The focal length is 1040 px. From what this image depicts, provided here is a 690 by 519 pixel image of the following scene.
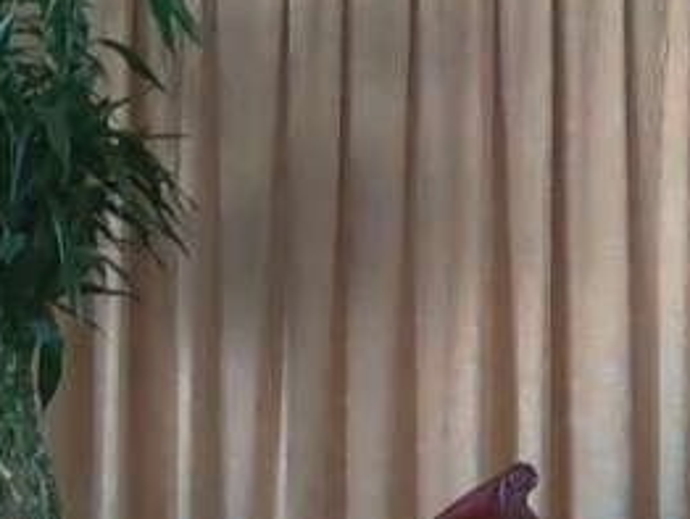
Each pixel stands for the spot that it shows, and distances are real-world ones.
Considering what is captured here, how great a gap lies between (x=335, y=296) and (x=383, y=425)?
344 millimetres

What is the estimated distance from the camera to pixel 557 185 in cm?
255.3

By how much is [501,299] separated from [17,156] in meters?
1.169

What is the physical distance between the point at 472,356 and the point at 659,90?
80.4 cm

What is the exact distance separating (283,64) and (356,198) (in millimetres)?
394

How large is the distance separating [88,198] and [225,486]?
3.105 feet

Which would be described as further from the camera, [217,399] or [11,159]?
[217,399]

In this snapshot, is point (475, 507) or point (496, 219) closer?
point (475, 507)

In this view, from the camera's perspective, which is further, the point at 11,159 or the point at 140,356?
the point at 140,356

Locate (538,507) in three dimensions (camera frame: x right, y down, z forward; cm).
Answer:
(46.9, 60.2, 245.6)

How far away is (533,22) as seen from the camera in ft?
8.516

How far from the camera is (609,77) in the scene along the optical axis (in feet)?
8.347

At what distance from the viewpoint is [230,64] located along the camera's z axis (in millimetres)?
2721

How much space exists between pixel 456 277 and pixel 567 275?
0.896 ft

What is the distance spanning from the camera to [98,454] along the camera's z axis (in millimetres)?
2659

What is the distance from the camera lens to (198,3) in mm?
2750

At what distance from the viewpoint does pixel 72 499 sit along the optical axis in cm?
264.2

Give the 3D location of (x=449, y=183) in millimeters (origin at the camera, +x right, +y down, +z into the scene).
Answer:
(263, -189, 2596)

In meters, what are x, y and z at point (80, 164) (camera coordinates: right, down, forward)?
(-0.482, -0.171, 1.984)

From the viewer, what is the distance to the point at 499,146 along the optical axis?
2589mm

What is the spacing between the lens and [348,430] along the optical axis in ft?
8.486
